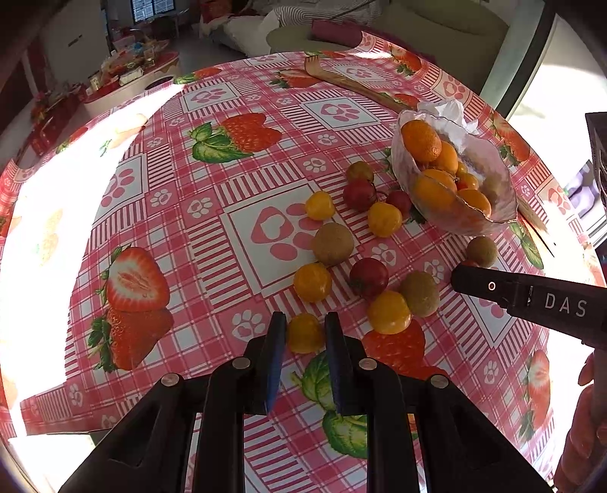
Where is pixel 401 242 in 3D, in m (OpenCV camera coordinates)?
(0.069, -0.012, 0.158)

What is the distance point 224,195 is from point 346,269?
10.3 cm

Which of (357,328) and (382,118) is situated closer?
(357,328)

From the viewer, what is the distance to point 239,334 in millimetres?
122

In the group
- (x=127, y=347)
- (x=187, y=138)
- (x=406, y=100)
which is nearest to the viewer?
(x=127, y=347)

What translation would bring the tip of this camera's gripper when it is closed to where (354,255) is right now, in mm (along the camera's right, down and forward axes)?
(31, -37, 19)

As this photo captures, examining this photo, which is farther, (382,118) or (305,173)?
(382,118)

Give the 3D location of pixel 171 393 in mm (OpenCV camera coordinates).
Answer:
(-44, 44, 58)

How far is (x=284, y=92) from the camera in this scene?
24.3cm

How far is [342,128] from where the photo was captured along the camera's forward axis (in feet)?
0.698

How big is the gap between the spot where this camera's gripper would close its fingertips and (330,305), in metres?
0.017

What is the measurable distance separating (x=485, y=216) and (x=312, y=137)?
0.535ft

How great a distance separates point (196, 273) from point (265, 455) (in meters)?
0.116

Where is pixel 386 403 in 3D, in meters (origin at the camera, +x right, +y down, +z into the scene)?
(0.024, 0.043, 0.058)

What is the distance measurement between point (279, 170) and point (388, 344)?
0.149 meters

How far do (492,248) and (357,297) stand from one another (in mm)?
116

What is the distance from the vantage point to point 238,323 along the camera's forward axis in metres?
0.125

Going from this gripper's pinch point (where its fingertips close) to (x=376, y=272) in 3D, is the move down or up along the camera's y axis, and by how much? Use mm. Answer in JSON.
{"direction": "up", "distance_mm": 28}

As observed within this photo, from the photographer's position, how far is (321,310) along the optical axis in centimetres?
13.3

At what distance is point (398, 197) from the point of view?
0.154m

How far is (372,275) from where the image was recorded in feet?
0.408

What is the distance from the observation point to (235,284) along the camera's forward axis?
0.442 ft

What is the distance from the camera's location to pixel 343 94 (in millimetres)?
253

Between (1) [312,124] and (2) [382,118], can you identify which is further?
(2) [382,118]

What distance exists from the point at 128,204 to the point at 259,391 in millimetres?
184

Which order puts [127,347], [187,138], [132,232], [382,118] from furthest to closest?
[382,118]
[187,138]
[132,232]
[127,347]

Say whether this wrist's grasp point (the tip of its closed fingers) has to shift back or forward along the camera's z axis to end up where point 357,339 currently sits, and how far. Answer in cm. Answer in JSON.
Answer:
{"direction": "back", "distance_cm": 3.6}
